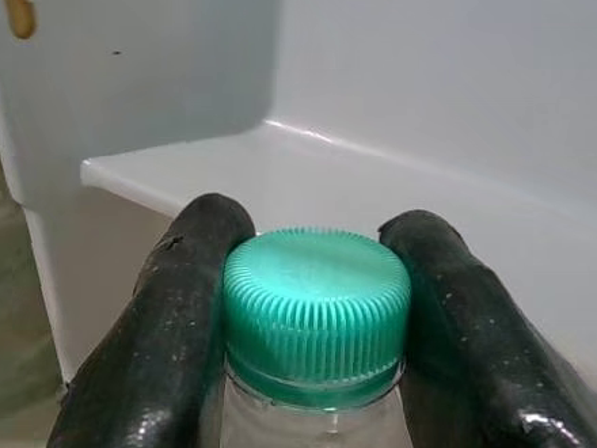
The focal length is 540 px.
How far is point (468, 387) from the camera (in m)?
0.061
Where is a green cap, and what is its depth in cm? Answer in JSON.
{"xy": [316, 299], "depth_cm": 7.1}
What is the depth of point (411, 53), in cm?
16.1
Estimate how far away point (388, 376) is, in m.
0.077
